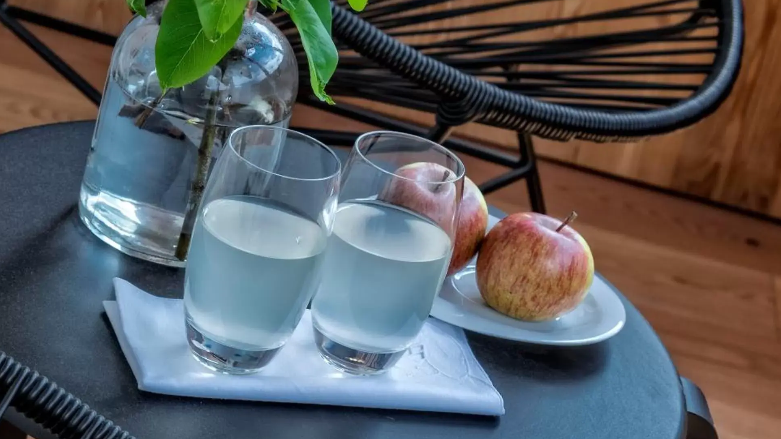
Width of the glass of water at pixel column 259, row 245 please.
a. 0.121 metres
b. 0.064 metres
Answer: b.
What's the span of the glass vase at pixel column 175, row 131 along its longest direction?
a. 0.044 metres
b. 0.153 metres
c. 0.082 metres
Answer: b.
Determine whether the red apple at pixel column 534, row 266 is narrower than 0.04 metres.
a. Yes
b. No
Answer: b.
